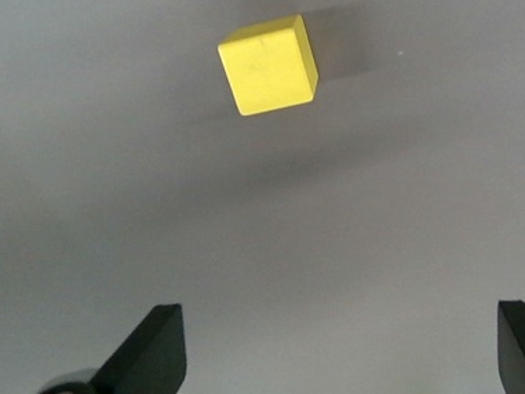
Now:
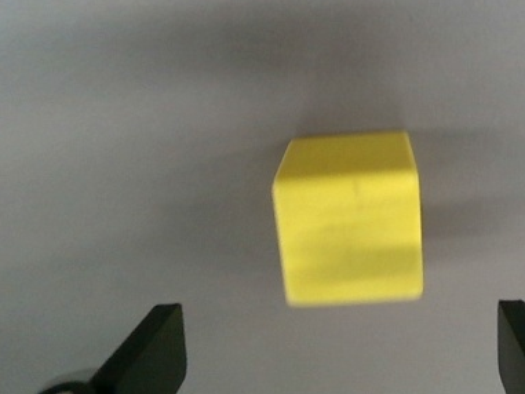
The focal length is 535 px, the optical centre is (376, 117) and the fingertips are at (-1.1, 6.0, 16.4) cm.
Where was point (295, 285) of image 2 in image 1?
[242, 104]
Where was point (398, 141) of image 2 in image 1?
[292, 18]
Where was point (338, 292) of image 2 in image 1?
[266, 104]
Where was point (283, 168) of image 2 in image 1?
[224, 39]
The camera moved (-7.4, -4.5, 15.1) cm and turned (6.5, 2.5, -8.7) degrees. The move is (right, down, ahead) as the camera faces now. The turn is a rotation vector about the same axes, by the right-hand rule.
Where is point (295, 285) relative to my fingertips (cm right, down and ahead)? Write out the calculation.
In image 1: (242, 104)
Lens distortion: small
With the camera's turn undone = (242, 104) rotated by (-6.5, -2.5, 8.7) degrees = (216, 143)
Shift in y = 143 - 285 = -142 px
Pixels from centre = 143 - 117 = 26 px
Depth = (focal length * move down - pixels from centre * move ahead) / shift = (535 * (-4.5) - 26 * 15.1) / (-142) = (-2407.5 - 392.6) / (-142) = -2800.1 / (-142) = 19.7 cm
Right of the camera = (x - centre x) * depth / focal length = (295 - 376) * 19.7 / 535 = -3.0 cm
Down from the camera = (y - centre y) * depth / focal length = (285 - 117) * 19.7 / 535 = 6.2 cm
From the fingertips = (right, down, depth) - fingertips = (-3.0, 6.2, 19.7) - (-1.1, 6.0, 16.4) = (-1.9, 0.2, 3.3) cm
Between the fingers? no
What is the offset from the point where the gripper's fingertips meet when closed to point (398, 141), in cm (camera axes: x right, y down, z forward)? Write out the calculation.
In image 1: (292, 18)
Lens distortion: small
With the camera's turn undone = (292, 18) rotated by (-6.5, -2.5, 8.7) degrees = (281, 66)
Shift in x = 281 - 398 = -117 px
Pixels from centre = 281 - 376 = -95 px
Depth = (focal length * move right - pixels from centre * move ahead) / shift = (535 * (-7.4) - (-95) * 15.1) / (-117) = (-3959 - (-1434.5)) / (-117) = -2524.5 / (-117) = 21.6 cm
Right of the camera = (x - centre x) * depth / focal length = (398 - 376) * 21.6 / 535 = 0.9 cm
Down from the camera = (y - centre y) * depth / focal length = (141 - 117) * 21.6 / 535 = 1.0 cm
From the fingertips = (right, down, depth) - fingertips = (0.9, 1.0, 21.6) - (-1.1, 6.0, 16.4) = (2.0, -5.0, 5.2) cm
Between the fingers? no
